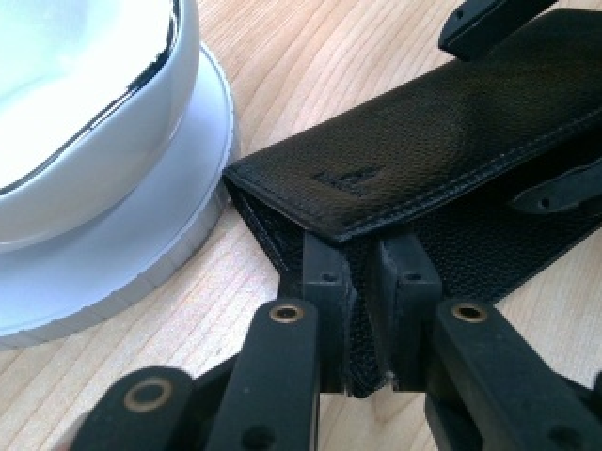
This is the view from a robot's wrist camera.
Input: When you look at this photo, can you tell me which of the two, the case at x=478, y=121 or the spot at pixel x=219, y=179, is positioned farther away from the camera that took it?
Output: the spot at pixel x=219, y=179
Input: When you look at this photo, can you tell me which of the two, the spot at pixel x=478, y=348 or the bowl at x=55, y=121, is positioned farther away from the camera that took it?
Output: the bowl at x=55, y=121
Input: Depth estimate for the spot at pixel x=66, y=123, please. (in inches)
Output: 6.7 in
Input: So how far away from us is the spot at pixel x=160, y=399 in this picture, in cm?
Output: 5.7 cm
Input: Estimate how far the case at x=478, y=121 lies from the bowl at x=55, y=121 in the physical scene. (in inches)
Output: 6.4 in
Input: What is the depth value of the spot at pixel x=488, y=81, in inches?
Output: 5.6 in
